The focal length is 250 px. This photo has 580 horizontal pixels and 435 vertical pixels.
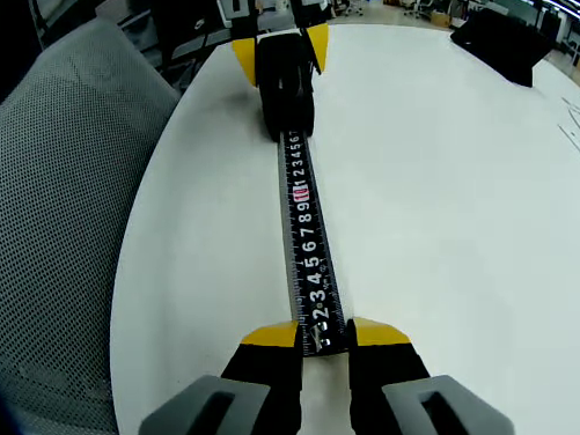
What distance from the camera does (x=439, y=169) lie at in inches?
6.70

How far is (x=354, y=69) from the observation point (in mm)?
283

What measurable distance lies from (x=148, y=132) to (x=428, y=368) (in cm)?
36.3

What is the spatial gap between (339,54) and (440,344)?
1.292ft

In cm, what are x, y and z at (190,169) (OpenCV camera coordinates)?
(-9.4, -4.3, 21.4)

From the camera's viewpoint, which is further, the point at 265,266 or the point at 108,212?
the point at 108,212

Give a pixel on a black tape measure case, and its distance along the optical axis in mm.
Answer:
[284, 91], 174 mm

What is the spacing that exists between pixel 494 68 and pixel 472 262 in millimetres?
440

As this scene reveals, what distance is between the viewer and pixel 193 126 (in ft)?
0.845

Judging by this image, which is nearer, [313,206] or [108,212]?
[313,206]

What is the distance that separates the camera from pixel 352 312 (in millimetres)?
127

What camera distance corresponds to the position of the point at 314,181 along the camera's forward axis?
171 millimetres

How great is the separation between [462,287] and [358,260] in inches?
2.74

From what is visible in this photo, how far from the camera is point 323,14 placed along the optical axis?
0.525ft

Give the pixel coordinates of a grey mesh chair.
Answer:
(49,223)

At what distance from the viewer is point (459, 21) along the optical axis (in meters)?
2.470

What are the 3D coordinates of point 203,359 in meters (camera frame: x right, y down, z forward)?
(-0.054, 0.084, 0.123)

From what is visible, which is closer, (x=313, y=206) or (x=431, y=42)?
(x=313, y=206)

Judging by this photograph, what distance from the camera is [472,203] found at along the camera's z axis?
0.148m
